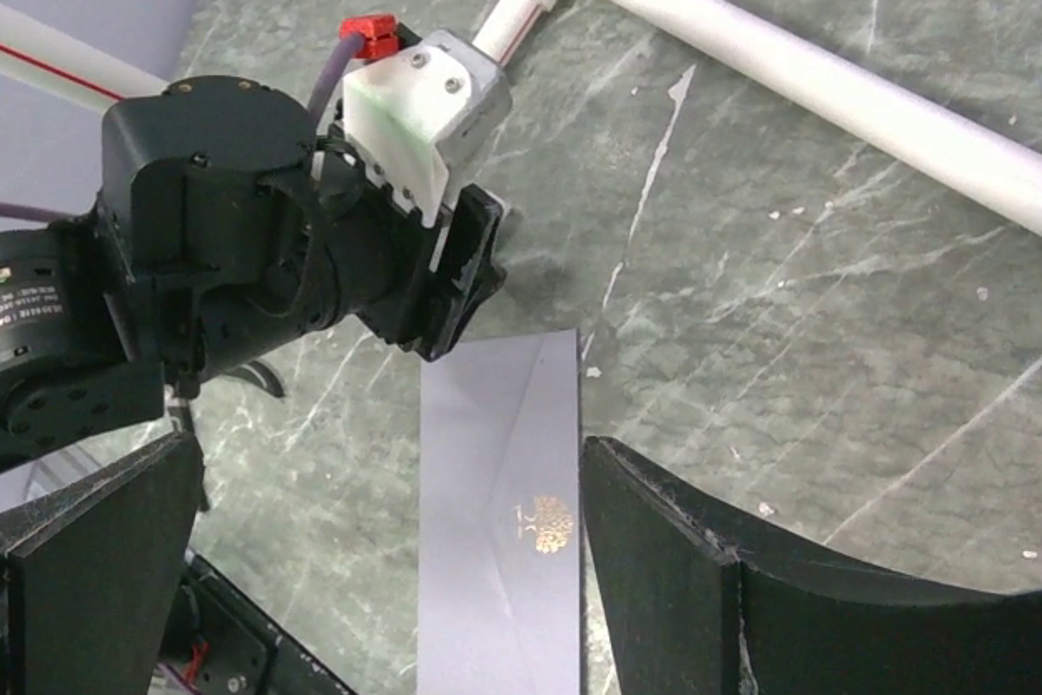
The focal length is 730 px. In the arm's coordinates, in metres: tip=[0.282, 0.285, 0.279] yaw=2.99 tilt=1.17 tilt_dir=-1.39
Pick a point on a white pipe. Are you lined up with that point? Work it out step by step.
White pipe: pixel (1022, 186)
Where the gripper would land if lowered straight down: (741, 478)
Error right in the image ≈ 0.121 m
Error up in the image ≈ 0.110 m
Image right, in the arm's axes = (cos(yaw), sin(yaw)) = (cos(2.99), sin(2.99)) = (-0.989, 0.151)
Image up, in the arm's axes = (-sin(yaw), cos(yaw)) = (-0.151, -0.989)
Move = error right × image right + error up × image up = 0.121 × (-0.989, 0.151) + 0.110 × (-0.151, -0.989) = (-0.136, -0.091) m
New position = tip + move = (0.282, 0.285) + (-0.136, -0.091) = (0.146, 0.194) m
Length of the move = √((-0.136)² + (-0.091)²) = 0.164 m
Lined up (within 0.02 m)? 0.164 ≥ 0.02, so no
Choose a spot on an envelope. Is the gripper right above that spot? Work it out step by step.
Envelope: pixel (501, 517)
Where the gripper would land if lowered straight down: (741, 478)
Error right in the image ≈ -0.134 m
Error up in the image ≈ -0.022 m
Image right, in the arm's axes = (cos(yaw), sin(yaw)) = (cos(2.99), sin(2.99)) = (-0.989, 0.151)
Image up, in the arm's axes = (-sin(yaw), cos(yaw)) = (-0.151, -0.989)
Move = error right × image right + error up × image up = -0.134 × (-0.989, 0.151) + (-0.022) × (-0.151, -0.989) = (0.136, 0.002) m
New position = tip + move = (0.282, 0.285) + (0.136, 0.002) = (0.418, 0.287) m
Length of the move = √(0.136² + 0.002²) = 0.136 m
Lined up (within 0.02 m)? 0.136 ≥ 0.02, so no
